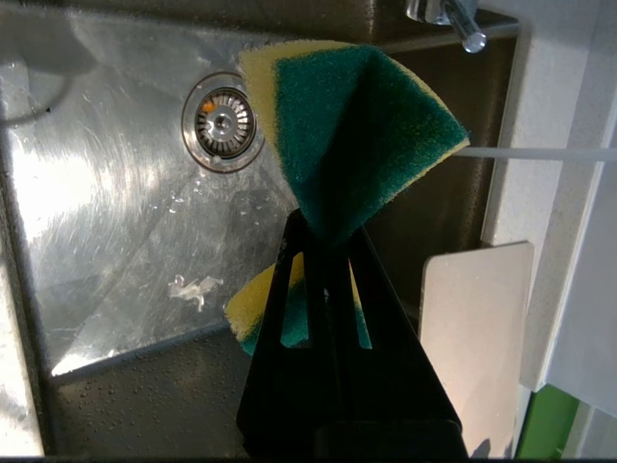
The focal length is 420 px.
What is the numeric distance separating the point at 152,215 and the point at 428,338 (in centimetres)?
33.6

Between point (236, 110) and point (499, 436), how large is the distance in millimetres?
623

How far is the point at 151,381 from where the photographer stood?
45.6cm

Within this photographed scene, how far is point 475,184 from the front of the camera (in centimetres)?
51.9

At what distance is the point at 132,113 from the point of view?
42.0cm

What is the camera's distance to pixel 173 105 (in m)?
0.447

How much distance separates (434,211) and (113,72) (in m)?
0.415

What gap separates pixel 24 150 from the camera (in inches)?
14.19

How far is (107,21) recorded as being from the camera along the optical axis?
38.5 cm

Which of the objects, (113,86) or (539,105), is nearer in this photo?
(113,86)

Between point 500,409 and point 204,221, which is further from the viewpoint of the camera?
point 500,409

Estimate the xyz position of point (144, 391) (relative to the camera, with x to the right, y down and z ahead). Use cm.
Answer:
(-17.8, 17.4, 43.9)

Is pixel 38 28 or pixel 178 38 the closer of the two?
pixel 38 28

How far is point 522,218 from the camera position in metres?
0.561

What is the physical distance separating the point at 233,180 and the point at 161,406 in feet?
0.885

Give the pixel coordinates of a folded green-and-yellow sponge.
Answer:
(349, 123)

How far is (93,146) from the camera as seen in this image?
1.316 ft

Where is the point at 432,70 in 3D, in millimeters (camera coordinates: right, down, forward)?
(157, -203, 537)
